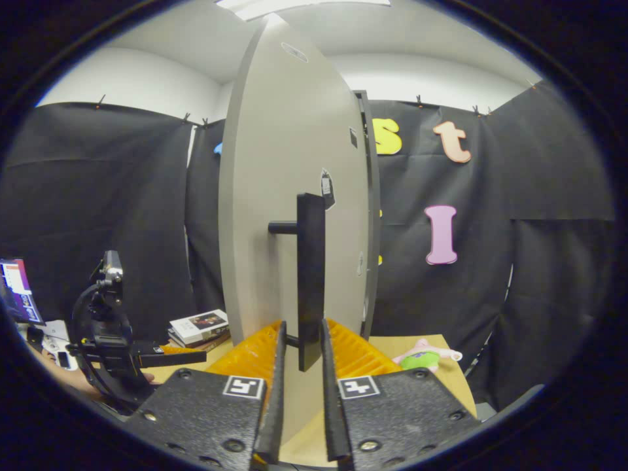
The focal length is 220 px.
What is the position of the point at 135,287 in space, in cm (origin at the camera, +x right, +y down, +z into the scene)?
(-87.8, 28.8, 71.8)

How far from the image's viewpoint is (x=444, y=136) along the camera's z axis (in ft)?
2.484

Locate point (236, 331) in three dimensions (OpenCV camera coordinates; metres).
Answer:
(-0.052, 0.074, 0.121)

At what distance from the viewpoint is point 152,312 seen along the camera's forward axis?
0.744 m

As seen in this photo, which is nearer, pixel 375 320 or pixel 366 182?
pixel 366 182

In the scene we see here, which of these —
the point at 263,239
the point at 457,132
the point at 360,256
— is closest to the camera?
the point at 263,239

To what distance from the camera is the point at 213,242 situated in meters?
0.987

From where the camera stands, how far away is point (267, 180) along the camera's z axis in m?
0.143

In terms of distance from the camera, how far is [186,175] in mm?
1005

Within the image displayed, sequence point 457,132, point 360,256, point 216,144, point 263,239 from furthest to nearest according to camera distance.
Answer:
point 216,144 > point 457,132 > point 360,256 > point 263,239

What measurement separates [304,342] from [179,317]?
1159 millimetres

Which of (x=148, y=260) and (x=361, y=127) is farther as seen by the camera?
(x=148, y=260)

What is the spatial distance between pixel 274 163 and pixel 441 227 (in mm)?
856

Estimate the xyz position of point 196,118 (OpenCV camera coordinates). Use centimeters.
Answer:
(-74.1, -87.7, 99.2)

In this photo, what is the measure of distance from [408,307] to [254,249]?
2.964 ft

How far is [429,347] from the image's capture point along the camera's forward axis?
52.2 cm

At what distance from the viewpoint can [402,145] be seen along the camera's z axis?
831mm

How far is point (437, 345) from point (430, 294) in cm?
26.4

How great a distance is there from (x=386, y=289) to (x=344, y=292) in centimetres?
63.7

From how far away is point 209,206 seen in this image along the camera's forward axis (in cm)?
98.8

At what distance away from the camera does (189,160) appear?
3.303 ft

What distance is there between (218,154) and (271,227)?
3.623ft
